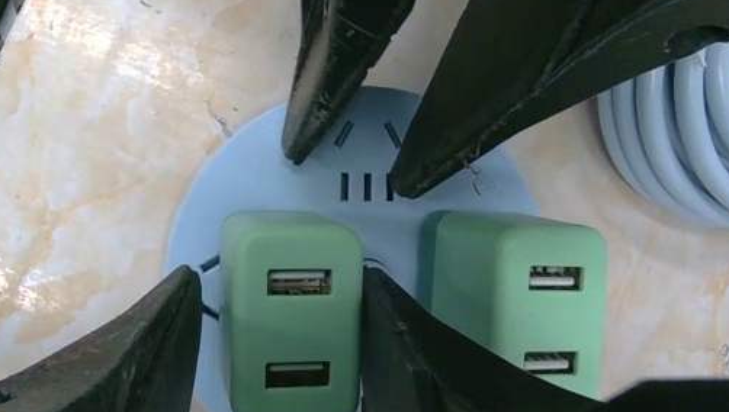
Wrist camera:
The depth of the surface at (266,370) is 0.119m.
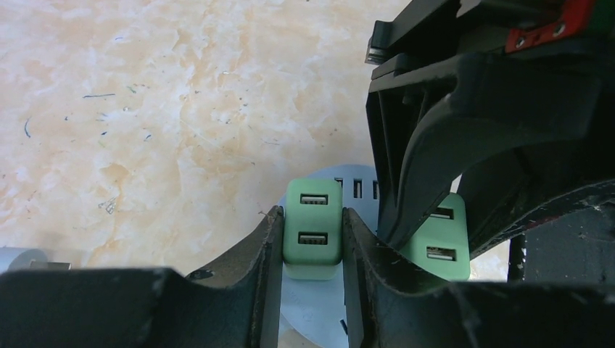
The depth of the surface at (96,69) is 0.266m.
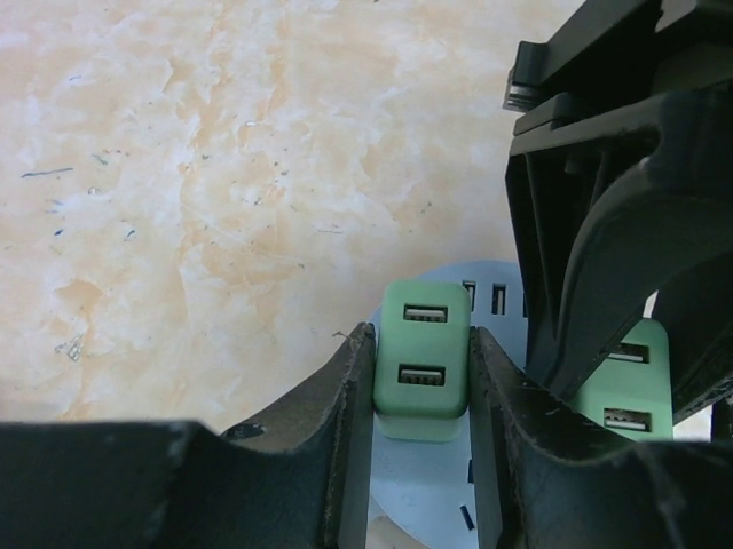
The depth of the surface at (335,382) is 0.100m.
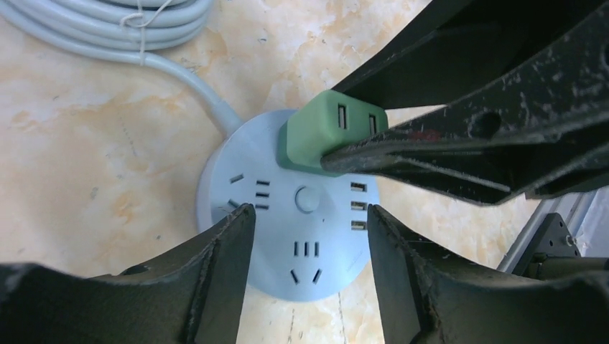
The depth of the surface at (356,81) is 0.136m.
